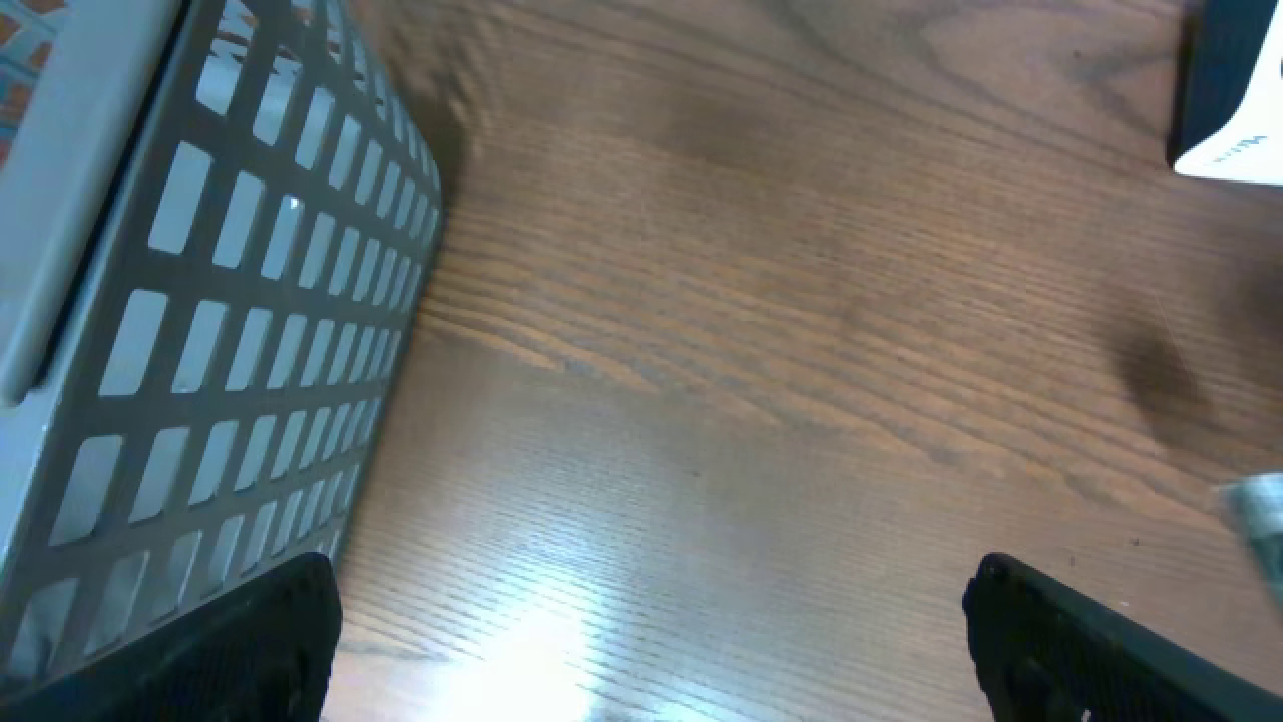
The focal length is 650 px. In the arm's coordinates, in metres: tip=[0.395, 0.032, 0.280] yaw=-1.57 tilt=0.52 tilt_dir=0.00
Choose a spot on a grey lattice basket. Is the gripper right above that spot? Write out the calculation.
Grey lattice basket: at (221, 187)
Where the gripper would land: (642, 451)
Gap right in the picture ≈ -0.112 m
Gap up in the picture ≈ 0.084 m
Picture right, in the arm's axes = (cos(yaw), sin(yaw)) = (cos(-1.57), sin(-1.57)) = (0.001, -1.000)
Picture up, in the arm's axes = (-sin(yaw), cos(yaw)) = (1.000, 0.001)
Move = gap right × picture right + gap up × picture up = -0.112 × (0.001, -1.000) + 0.084 × (1.000, 0.001) = (0.084, 0.112) m
New position = tip + move = (0.395, 0.032) + (0.084, 0.112) = (0.479, 0.144) m
Distance to move = √(0.084² + 0.112²) = 0.140 m
Lined up (within 0.02 m)? 0.140 ≥ 0.02, so no
